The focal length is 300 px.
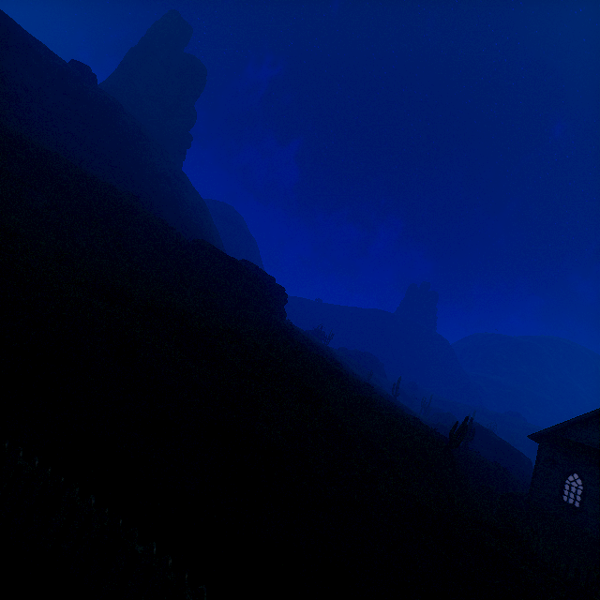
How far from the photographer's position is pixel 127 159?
44219 mm

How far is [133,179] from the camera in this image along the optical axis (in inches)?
1679

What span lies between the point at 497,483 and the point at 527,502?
9403 millimetres

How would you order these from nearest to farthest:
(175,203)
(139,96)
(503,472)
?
(503,472) → (175,203) → (139,96)

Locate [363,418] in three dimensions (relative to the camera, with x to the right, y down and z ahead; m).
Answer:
(3.94, 7.38, 18.67)

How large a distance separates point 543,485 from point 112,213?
3758 centimetres

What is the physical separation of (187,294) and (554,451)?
93.4 feet

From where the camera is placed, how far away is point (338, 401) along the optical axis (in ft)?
62.5

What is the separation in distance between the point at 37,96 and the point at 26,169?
22465 millimetres

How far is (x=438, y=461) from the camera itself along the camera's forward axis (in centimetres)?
1753

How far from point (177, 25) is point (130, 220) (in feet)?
211

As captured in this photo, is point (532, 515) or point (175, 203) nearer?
point (532, 515)

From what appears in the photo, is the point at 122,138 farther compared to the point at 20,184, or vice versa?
the point at 122,138

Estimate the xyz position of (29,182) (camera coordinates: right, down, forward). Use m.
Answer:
(-18.33, -7.97, 20.33)

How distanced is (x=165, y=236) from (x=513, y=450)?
5438 cm

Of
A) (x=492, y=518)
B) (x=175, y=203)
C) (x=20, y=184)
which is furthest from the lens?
(x=175, y=203)

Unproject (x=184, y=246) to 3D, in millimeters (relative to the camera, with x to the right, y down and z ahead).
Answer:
(-13496, -6283, 34969)

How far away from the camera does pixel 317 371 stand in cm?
2253

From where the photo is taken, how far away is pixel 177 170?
190 ft

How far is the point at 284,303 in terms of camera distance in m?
48.0

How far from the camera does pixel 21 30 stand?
115 feet

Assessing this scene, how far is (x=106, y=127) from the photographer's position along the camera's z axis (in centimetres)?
4312
